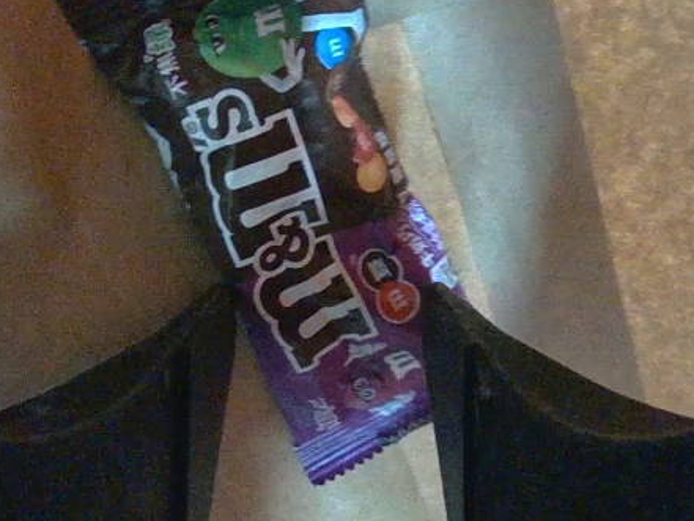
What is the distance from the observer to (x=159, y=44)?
0.123 meters

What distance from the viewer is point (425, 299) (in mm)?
143

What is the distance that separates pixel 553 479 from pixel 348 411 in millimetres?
90

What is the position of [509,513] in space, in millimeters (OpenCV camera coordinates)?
(20, 31, 77)

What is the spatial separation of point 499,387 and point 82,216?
0.090 metres

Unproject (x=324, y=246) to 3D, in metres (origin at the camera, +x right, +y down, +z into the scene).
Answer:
(-0.005, -0.003, 0.140)

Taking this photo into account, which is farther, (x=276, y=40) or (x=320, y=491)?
(x=320, y=491)

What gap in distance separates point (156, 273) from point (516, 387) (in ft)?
0.282

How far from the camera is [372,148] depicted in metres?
0.140

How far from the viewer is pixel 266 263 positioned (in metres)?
0.139

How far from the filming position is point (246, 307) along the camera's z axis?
141 mm

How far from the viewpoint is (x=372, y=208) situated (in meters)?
0.142

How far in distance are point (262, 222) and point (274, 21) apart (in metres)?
0.043

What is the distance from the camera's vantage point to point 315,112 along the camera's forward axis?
0.134m

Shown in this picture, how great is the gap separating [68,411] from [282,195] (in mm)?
73

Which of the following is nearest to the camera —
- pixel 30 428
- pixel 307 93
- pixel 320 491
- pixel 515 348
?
pixel 30 428

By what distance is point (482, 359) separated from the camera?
0.317ft

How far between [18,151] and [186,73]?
3.7cm

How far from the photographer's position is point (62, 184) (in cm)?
12.4

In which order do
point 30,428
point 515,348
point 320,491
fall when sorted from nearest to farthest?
point 30,428 < point 515,348 < point 320,491

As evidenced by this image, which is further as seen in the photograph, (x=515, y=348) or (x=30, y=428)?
(x=515, y=348)

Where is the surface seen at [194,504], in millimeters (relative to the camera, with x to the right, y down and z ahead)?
(-26, 41, 104)

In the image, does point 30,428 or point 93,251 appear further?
point 93,251
